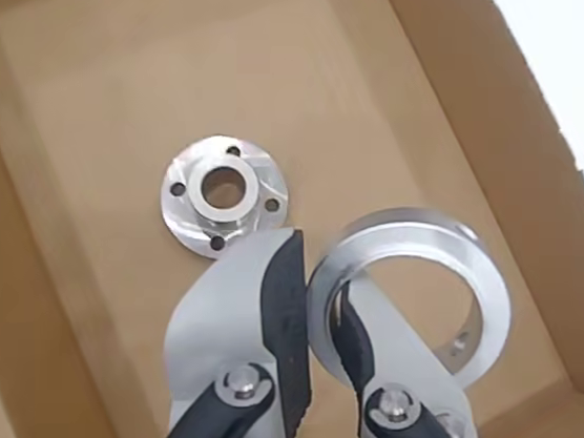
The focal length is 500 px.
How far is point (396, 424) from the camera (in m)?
0.08
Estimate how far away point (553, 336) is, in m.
0.24
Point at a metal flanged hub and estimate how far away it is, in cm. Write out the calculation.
Location: (226, 189)
Endpoints: (165, 220), (275, 165)
Size in the image = √((275 − 165)² + (220 − 165)²) = 123 px
Physical size ≈ 5.6 cm
Distance from the camera = focal length × physical size / size in the image = 500 × 5.6 / 123 = 22.8 cm
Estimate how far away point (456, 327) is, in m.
0.24
